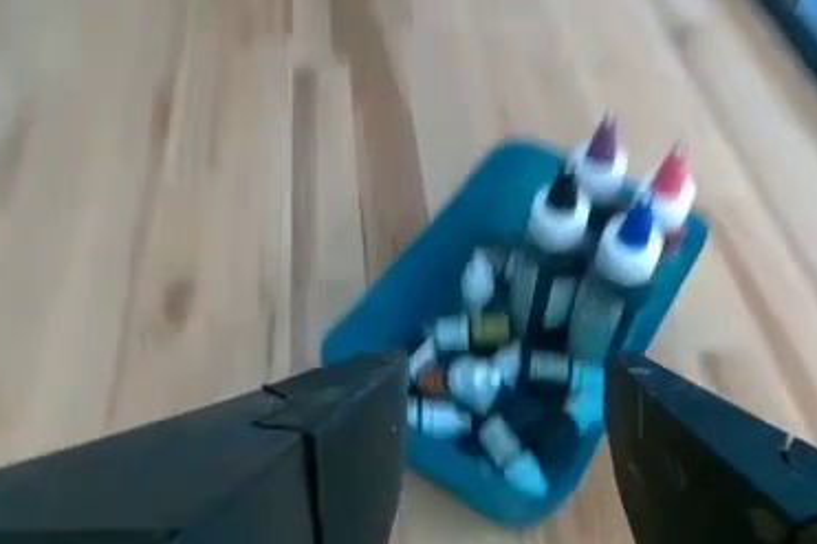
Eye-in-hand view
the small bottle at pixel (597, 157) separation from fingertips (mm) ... 254
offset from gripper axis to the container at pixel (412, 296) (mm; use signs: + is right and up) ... [-30, -98]
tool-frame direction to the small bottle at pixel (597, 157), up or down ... down
